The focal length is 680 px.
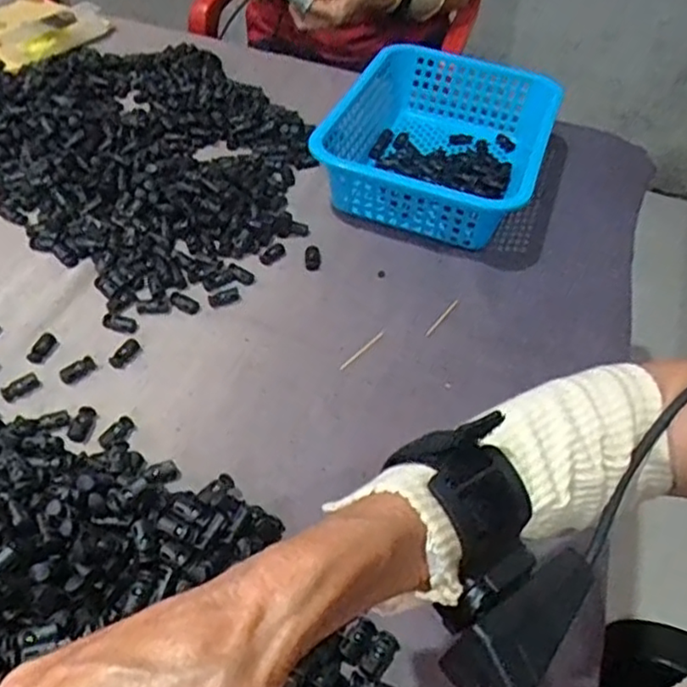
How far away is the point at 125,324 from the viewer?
58.3 centimetres

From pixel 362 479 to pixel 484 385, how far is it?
0.485 ft

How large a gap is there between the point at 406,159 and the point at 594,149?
0.26 metres

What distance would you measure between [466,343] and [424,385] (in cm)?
7.6

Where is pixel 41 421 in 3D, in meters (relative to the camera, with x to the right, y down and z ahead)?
(-0.223, 0.057, 0.501)

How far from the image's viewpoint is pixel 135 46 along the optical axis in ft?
3.15

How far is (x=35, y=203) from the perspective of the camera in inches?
26.84

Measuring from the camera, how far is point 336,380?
56.6 centimetres

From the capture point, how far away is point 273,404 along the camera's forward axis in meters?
0.54

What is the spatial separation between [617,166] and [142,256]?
60.9 centimetres

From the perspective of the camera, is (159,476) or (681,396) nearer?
(681,396)

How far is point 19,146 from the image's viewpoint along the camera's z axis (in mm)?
731

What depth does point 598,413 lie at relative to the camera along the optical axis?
296 mm

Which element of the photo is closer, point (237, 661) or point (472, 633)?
point (237, 661)

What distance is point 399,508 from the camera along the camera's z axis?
243mm

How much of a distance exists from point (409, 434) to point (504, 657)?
29.2cm

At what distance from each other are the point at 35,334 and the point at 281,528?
0.905 feet

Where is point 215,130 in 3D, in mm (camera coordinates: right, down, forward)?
(-149, -248, 791)

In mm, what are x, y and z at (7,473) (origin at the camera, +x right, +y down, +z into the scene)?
(-218, 84, 441)

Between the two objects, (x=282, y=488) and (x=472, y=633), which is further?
(x=282, y=488)

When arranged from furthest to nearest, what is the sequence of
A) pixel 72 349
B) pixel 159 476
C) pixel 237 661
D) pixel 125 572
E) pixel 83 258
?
pixel 83 258
pixel 72 349
pixel 159 476
pixel 125 572
pixel 237 661

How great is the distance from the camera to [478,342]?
622mm

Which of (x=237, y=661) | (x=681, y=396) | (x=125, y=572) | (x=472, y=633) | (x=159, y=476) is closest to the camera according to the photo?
(x=237, y=661)
